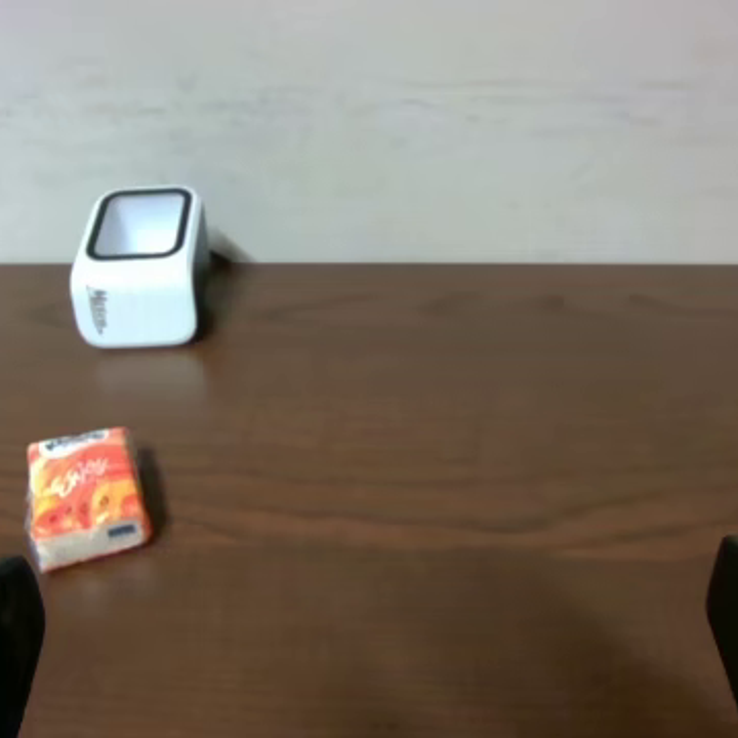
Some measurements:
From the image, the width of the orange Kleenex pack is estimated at 5 centimetres.
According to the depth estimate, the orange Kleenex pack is 31 centimetres from the camera.
